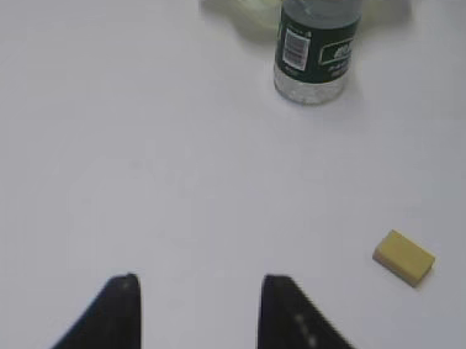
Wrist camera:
1. Someone told to hand over the right one of the bottle at <322, 19> and the eraser, as seen in this photo, gives the bottle at <322, 19>. Was that wrong?
yes
2. Mirror this picture across its vertical midline: is the eraser now right or left of centre?
left
